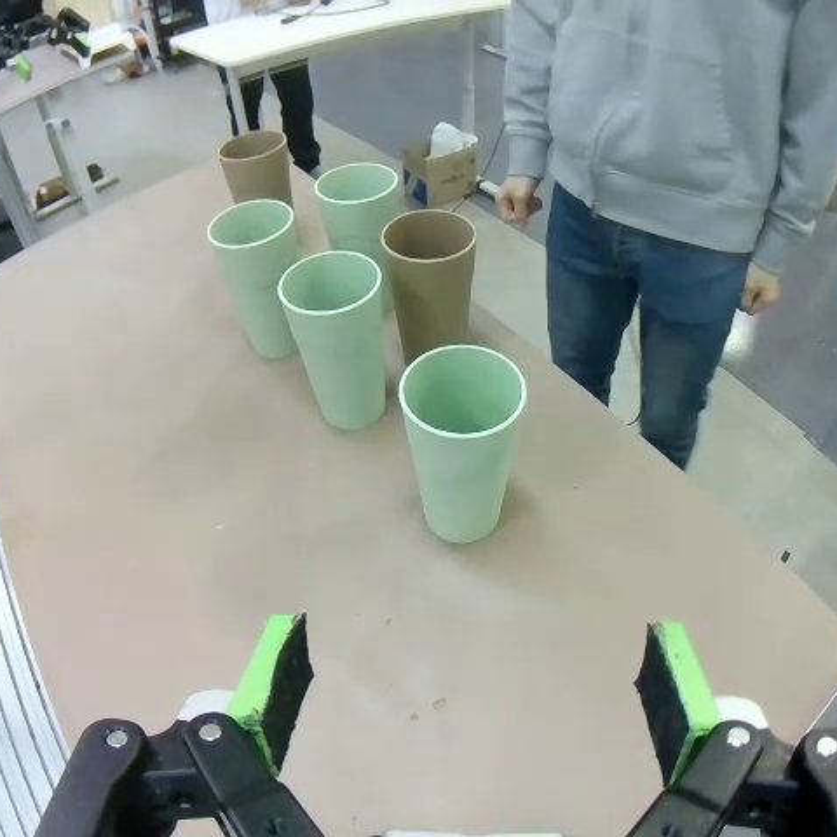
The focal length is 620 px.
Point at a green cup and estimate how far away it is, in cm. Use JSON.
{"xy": [462, 393], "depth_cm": 48.5}
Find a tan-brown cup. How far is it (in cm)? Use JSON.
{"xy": [253, 157], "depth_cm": 68.1}
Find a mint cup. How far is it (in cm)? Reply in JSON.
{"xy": [358, 196], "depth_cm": 65.8}
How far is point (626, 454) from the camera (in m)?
0.59
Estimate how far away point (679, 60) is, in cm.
57.9
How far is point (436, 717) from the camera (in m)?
0.45
